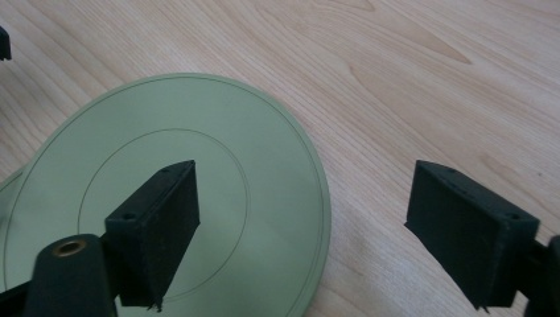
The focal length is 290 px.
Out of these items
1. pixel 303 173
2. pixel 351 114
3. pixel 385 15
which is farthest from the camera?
pixel 385 15

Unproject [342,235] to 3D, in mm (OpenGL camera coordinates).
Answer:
(32, -39, -146)

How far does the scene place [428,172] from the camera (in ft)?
0.283

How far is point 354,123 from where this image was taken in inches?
6.60

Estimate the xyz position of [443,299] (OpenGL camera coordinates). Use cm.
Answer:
(7.7, -6.6, -13.3)

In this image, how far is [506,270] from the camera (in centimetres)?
6.5

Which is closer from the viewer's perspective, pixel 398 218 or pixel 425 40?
pixel 398 218

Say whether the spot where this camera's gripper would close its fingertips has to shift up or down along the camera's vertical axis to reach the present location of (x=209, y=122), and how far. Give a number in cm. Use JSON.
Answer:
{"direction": "up", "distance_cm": 2.7}

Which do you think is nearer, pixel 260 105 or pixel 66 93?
pixel 260 105

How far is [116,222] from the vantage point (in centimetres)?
6.2

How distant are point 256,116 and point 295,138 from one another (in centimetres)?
2.5

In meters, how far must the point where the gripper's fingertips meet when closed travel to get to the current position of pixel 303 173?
0.035

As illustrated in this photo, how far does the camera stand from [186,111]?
165 millimetres

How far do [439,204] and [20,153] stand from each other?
0.220 m

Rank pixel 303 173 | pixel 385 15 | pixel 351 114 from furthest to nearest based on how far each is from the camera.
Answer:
pixel 385 15
pixel 351 114
pixel 303 173

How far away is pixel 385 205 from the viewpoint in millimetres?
150

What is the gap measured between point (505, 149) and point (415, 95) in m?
0.056

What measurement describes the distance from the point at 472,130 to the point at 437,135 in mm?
20

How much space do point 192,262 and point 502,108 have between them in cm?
19.0

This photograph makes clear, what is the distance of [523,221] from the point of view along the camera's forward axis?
0.061m

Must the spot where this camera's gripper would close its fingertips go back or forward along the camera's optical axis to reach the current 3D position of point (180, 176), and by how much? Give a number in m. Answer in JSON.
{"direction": "back", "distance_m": 0.028}

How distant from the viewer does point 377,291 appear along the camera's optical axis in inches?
5.35

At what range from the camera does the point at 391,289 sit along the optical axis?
13.6 centimetres

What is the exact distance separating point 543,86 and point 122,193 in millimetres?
247

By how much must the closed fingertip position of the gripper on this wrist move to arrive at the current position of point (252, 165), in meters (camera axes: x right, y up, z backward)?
(-0.023, 0.003, -0.038)

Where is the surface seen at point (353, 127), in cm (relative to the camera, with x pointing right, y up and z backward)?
(4.3, 1.8, -16.7)

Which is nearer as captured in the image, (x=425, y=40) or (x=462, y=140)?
(x=462, y=140)
